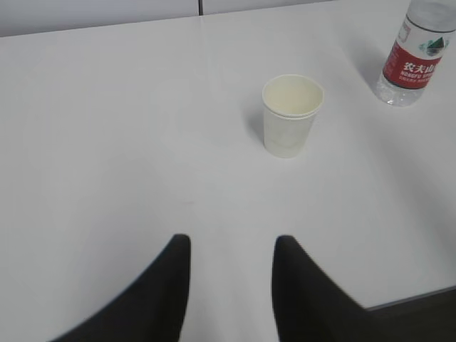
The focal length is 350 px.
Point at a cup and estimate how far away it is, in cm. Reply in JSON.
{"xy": [293, 97], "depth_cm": 44.0}
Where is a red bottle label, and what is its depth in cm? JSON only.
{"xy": [418, 49], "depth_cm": 44.7}
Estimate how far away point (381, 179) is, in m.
0.42
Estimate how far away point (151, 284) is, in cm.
8.5
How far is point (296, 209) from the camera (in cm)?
39.5
